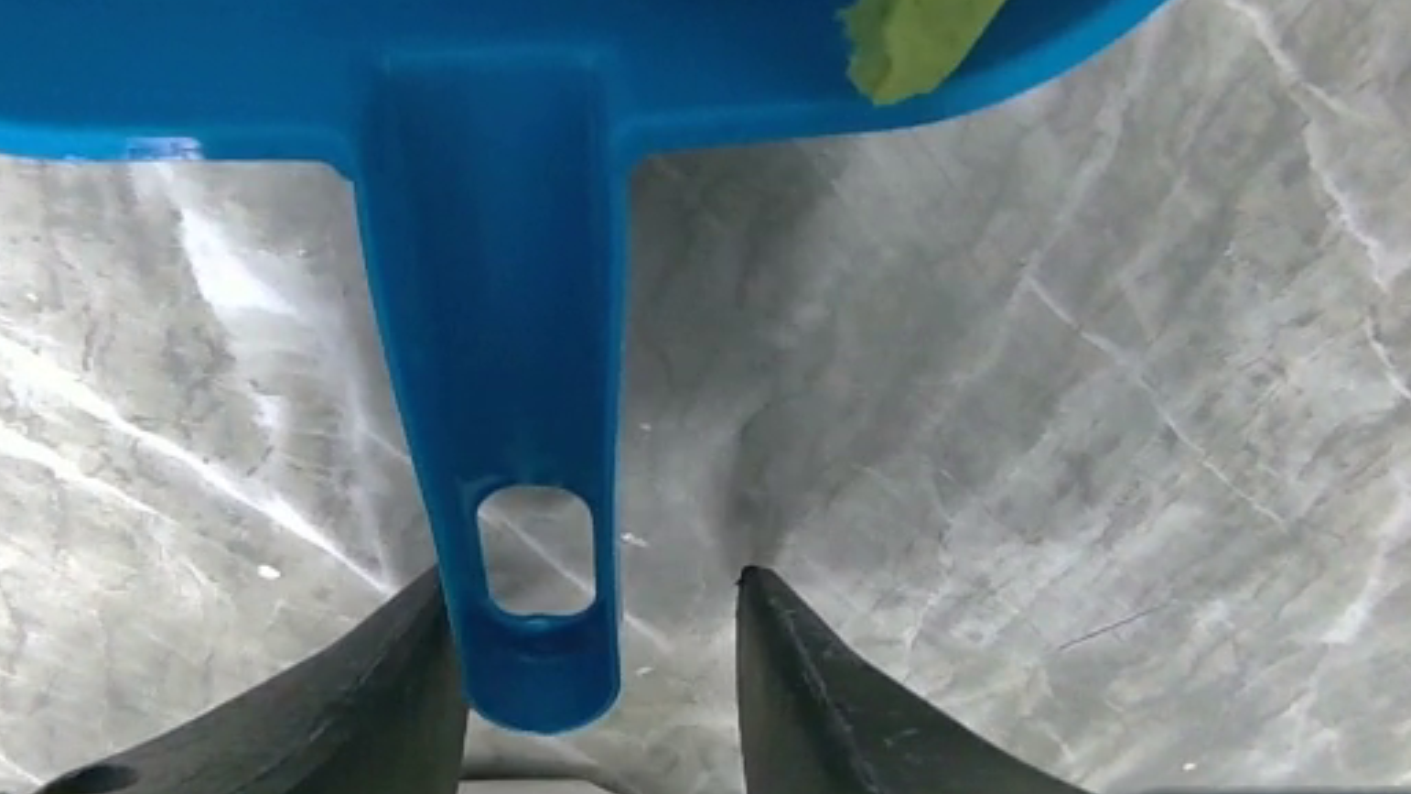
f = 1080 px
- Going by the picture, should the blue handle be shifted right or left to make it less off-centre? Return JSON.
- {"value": "right"}
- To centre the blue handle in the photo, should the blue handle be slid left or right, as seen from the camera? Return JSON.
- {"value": "right"}
